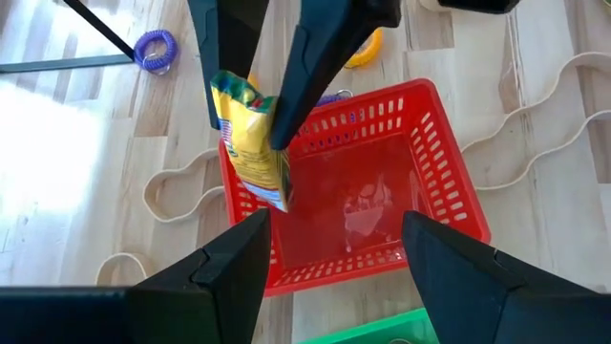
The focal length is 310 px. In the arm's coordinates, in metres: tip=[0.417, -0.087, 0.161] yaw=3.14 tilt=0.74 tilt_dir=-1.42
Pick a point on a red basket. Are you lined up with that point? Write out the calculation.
Red basket: at (378, 165)
Going straight down, the gripper lands at: (346, 261)
Offset right in the picture ~ 0.029 m
Offset up in the picture ~ 0.077 m
Picture right, in the arm's axes = (cos(yaw), sin(yaw)) = (cos(3.14), sin(3.14)) = (-1.000, 0.002)
Picture up, in the arm's axes = (-sin(yaw), cos(yaw)) = (-0.002, -1.000)
Move = offset right * picture right + offset up * picture up = 0.029 * (-1.000, 0.002) + 0.077 * (-0.002, -1.000) = (-0.029, -0.077) m
Target = tip + move = (0.417, -0.087) + (-0.029, -0.077) = (0.388, -0.164) m
Distance to move = sqrt((-0.029)**2 + (-0.077)**2) = 0.082 m
Lined up (within 0.02 m)? 0.082 >= 0.02, so no
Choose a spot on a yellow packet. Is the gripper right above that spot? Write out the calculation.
Yellow packet: at (244, 109)
Going straight down, the gripper lands at: (346, 261)
Offset right in the picture ~ -0.035 m
Offset up in the picture ~ 0.049 m
Picture right, in the arm's axes = (cos(yaw), sin(yaw)) = (cos(3.14), sin(3.14)) = (-1.000, 0.002)
Picture up, in the arm's axes = (-sin(yaw), cos(yaw)) = (-0.002, -1.000)
Move = offset right * picture right + offset up * picture up = -0.035 * (-1.000, 0.002) + 0.049 * (-0.002, -1.000) = (0.035, -0.049) m
Target = tip + move = (0.417, -0.087) + (0.035, -0.049) = (0.452, -0.136) m
Distance to move = sqrt(0.035**2 + (-0.049)**2) = 0.060 m
Lined up (within 0.02 m)? 0.060 >= 0.02, so no
